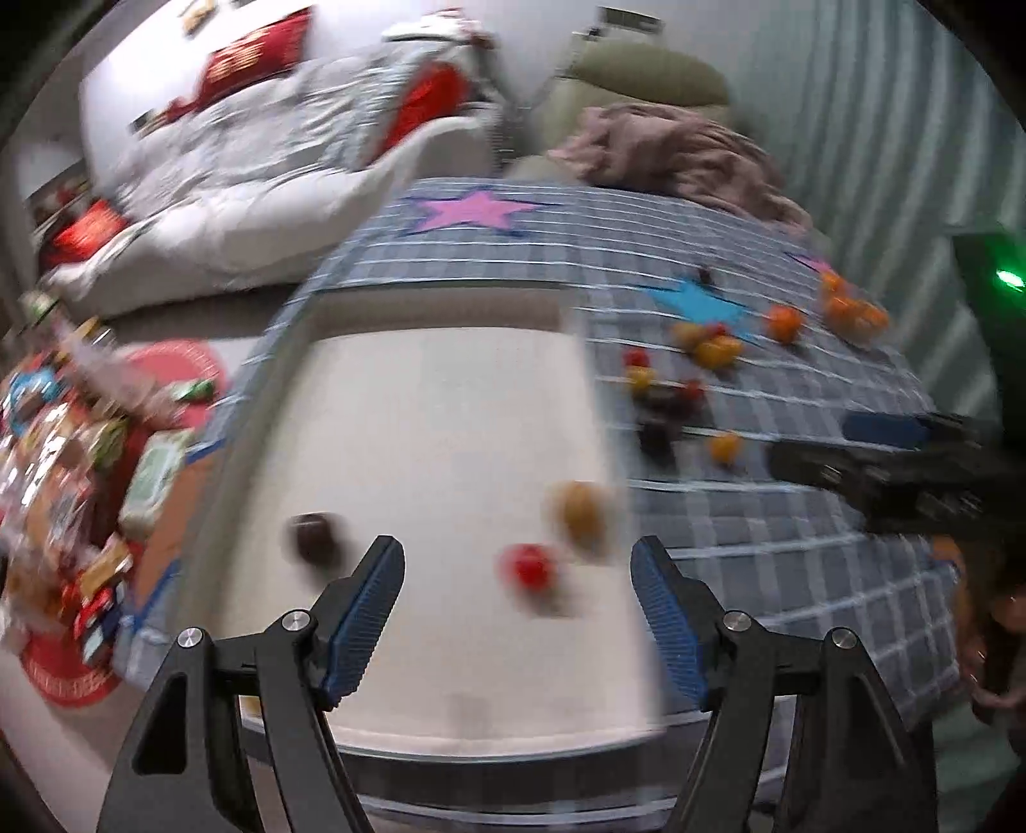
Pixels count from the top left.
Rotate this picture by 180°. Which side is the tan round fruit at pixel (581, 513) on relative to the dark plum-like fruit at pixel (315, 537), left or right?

Left.

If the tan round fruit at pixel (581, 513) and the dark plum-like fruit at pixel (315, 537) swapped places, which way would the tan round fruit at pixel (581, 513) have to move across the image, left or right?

Left.

